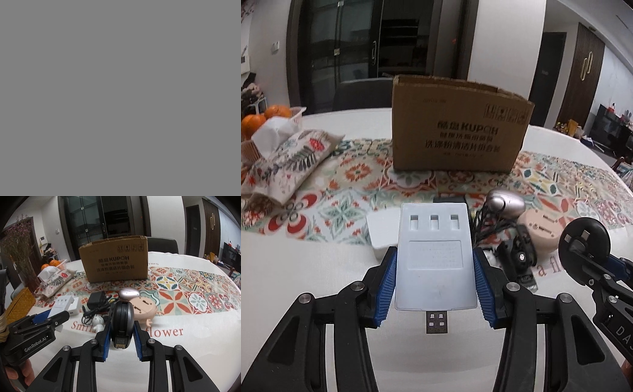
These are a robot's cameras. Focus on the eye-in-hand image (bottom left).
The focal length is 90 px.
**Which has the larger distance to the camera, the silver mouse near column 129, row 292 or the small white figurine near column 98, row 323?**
The silver mouse.

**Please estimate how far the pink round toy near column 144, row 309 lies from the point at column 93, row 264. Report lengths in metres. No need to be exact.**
0.23 m.

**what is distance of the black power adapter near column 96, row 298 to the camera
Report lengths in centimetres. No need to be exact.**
24 cm.

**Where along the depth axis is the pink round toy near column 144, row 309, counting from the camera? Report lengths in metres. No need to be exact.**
0.18 m.

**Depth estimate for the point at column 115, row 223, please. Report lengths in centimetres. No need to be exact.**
252 cm.

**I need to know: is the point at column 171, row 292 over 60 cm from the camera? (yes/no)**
No.

